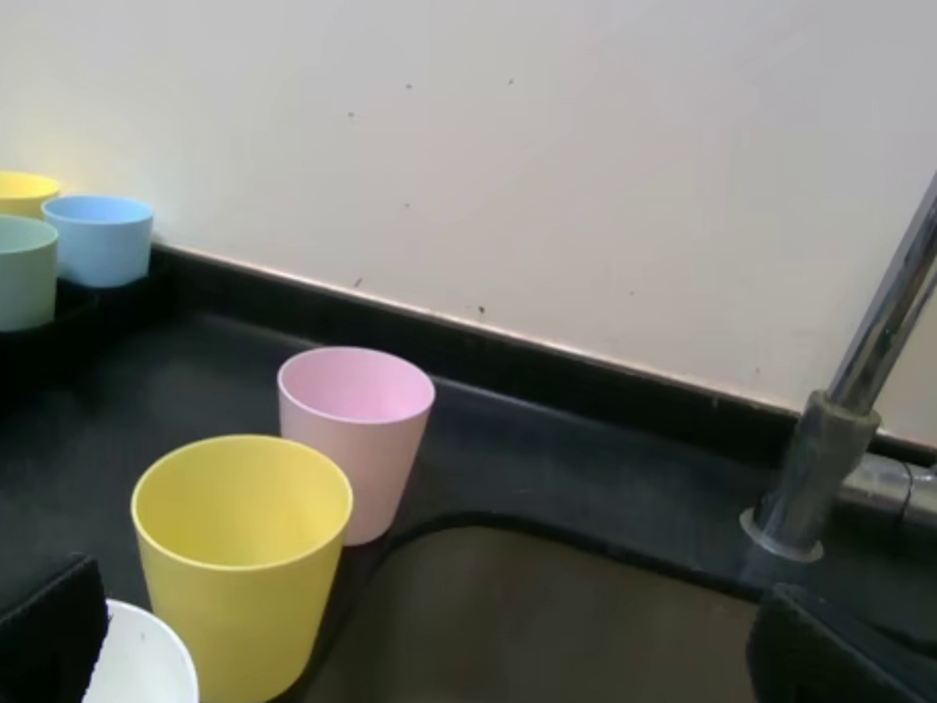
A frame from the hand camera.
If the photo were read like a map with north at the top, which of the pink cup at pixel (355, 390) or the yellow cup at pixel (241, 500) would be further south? the yellow cup
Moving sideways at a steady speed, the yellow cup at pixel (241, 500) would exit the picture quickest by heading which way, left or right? left
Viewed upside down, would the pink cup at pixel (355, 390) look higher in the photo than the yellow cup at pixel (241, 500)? no
